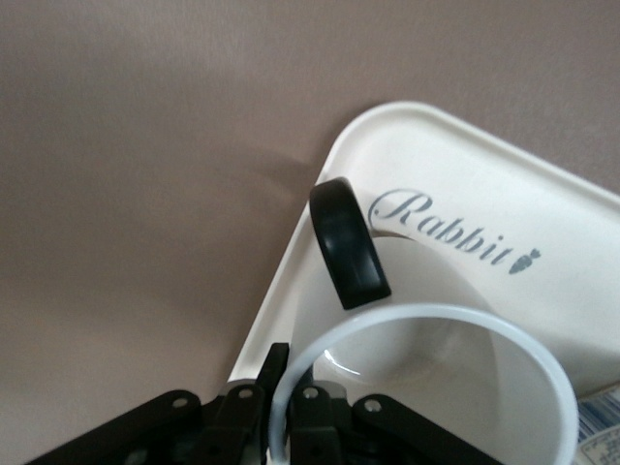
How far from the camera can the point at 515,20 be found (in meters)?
0.162

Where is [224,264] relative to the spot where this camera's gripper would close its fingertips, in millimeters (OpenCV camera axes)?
(-37, -47, 38)

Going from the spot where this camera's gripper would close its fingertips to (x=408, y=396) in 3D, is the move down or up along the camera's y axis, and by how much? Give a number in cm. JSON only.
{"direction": "down", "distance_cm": 2.1}

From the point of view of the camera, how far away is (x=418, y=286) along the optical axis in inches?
4.84

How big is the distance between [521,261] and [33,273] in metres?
0.265

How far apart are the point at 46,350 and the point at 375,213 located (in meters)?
0.211

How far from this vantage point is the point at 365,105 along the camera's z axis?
0.176 metres

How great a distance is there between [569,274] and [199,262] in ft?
0.627

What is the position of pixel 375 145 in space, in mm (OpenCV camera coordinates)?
(29, -42, 176)

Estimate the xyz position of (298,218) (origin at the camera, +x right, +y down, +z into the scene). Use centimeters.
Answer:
(-0.7, -0.9, 19.2)

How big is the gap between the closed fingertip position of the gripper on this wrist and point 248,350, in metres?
0.047

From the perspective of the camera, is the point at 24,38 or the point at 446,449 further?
the point at 24,38

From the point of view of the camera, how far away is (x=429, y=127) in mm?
172

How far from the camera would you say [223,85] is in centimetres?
17.8

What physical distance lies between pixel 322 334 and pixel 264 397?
0.027 meters

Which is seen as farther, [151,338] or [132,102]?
[151,338]

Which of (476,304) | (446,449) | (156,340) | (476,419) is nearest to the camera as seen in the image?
(446,449)

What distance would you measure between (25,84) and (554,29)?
24.8cm

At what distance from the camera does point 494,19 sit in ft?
0.532

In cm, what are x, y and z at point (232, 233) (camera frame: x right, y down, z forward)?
(-4.2, -0.1, 19.7)

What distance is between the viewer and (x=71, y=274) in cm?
21.0

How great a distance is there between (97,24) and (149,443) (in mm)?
181

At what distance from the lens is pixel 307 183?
0.187 m

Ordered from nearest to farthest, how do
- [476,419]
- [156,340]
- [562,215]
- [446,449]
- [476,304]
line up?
[446,449]
[476,304]
[476,419]
[562,215]
[156,340]

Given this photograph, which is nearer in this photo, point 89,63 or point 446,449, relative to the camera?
point 446,449

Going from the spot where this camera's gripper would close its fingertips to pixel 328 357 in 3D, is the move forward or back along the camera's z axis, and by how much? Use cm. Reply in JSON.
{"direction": "forward", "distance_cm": 3.9}

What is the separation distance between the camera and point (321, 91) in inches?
6.90
